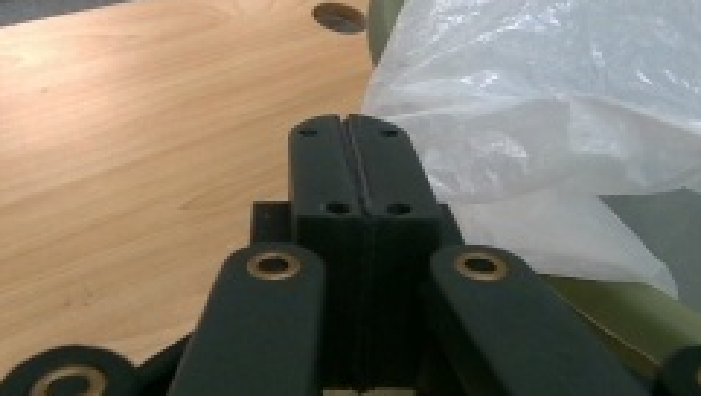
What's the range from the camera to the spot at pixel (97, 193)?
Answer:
35.4 centimetres.
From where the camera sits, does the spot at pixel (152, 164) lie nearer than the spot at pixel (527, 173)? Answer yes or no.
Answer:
No
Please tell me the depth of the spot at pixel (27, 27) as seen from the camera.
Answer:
44.1 centimetres, roughly.
